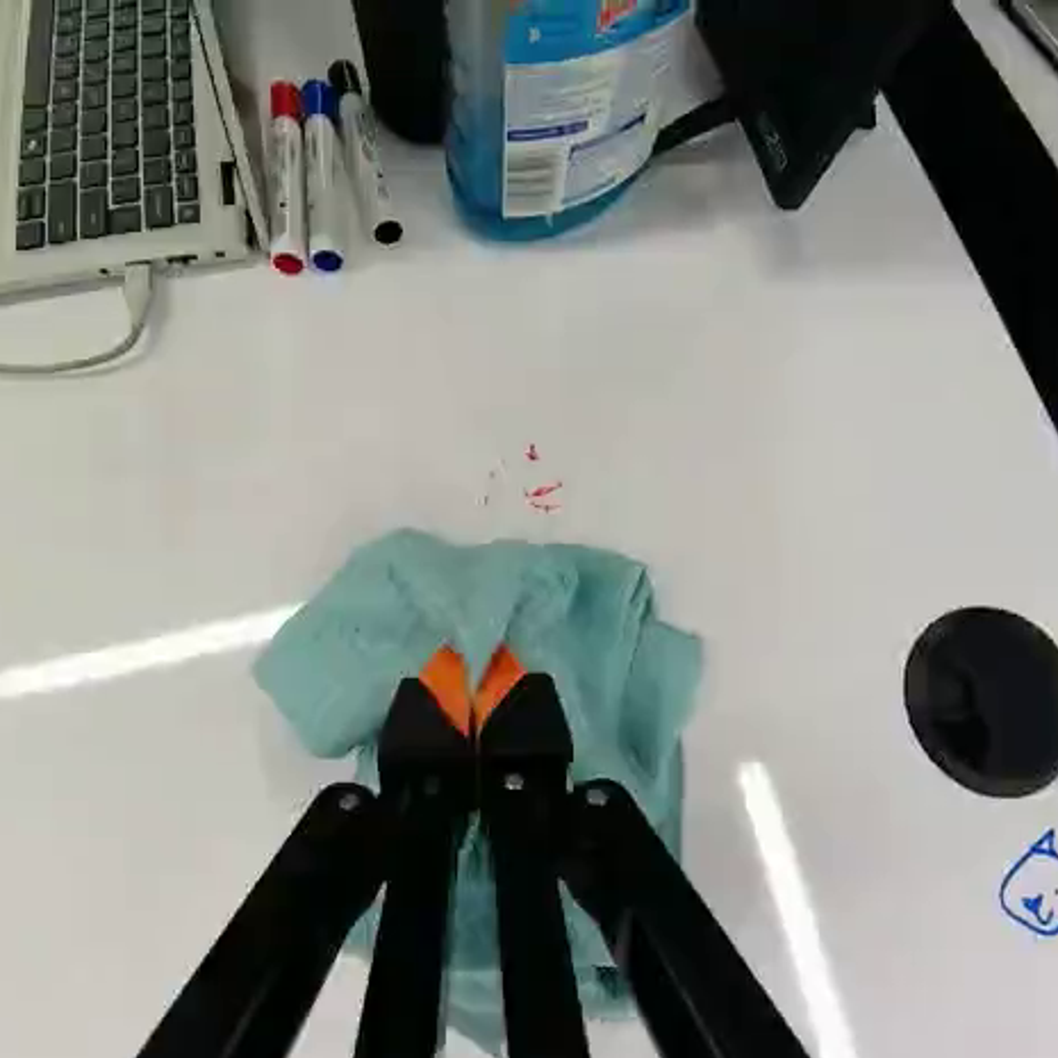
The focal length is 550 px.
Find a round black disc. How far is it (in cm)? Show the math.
Position in the image: (993, 706)
Endpoints: (993, 608), (993, 797)
Apparent size = 797 − 608 = 189 px
Real size ≈ 9.0 cm
Distance = focal length × real size / apparent size = 550 × 9.0 / 189 = 26.2 cm
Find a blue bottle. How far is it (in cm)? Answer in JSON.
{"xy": [572, 110], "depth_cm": 23.7}
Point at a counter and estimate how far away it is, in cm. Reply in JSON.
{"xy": [183, 497], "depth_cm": 28.0}
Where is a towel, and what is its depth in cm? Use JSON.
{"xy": [353, 647], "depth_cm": 19.5}
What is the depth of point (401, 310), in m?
0.302
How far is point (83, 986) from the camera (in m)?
0.234
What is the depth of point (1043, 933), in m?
0.237
